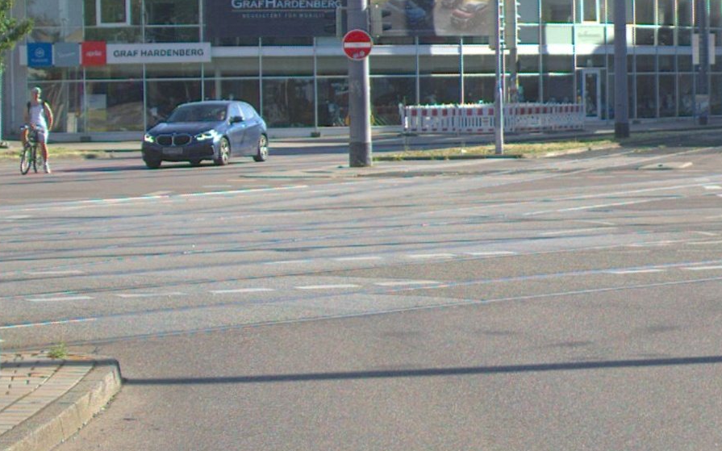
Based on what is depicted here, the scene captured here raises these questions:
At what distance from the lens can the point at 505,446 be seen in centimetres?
1248

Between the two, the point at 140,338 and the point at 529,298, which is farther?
the point at 529,298

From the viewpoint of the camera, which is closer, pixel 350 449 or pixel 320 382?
pixel 350 449

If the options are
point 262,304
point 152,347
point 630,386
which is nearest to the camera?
point 630,386

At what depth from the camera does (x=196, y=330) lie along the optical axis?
18104mm

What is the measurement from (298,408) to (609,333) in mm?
4304

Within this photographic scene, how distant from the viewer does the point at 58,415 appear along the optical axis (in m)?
12.6

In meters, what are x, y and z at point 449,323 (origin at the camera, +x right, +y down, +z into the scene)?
(0.59, 0.65, 18.47)

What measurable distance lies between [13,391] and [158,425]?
0.80 metres

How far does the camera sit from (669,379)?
15263 mm

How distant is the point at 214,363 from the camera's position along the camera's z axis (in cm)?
1590

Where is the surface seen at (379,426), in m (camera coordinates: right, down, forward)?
(0.09, 0.95, 13.13)

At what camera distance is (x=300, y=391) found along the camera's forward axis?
14652mm

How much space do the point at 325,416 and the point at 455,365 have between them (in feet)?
8.39

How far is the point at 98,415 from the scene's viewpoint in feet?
41.8

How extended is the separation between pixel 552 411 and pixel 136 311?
6.29 meters

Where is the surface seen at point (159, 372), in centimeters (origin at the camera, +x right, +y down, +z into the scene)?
(-111, 80, 1533)

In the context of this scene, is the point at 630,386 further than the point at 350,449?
Yes

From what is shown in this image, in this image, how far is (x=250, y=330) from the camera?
59.2 feet

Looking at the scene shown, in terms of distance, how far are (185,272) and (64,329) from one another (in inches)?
233

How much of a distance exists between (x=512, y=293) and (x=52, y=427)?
8999mm

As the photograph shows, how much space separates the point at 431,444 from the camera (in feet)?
40.8

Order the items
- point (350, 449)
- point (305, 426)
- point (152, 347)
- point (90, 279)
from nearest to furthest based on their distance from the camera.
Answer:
point (350, 449), point (305, 426), point (152, 347), point (90, 279)
